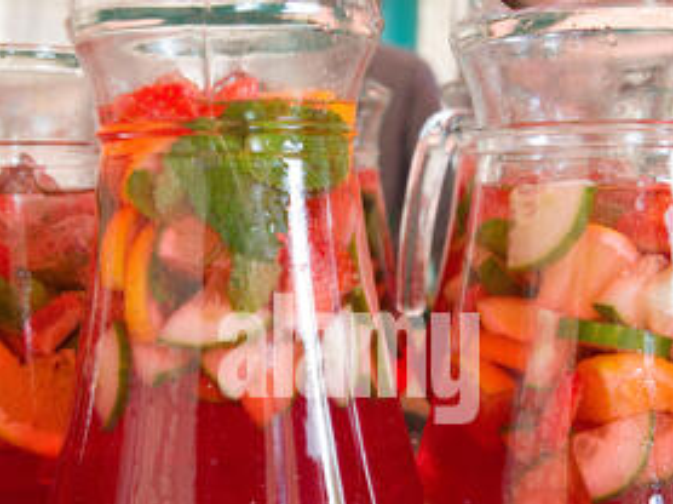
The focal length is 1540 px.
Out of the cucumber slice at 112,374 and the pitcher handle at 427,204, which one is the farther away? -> The pitcher handle.
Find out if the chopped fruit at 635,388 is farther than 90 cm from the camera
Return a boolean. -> False
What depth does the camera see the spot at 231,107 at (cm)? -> 54.9 cm.
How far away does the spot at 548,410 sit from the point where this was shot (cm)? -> 59.2 cm.
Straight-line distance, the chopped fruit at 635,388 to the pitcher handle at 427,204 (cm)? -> 14.7 cm.
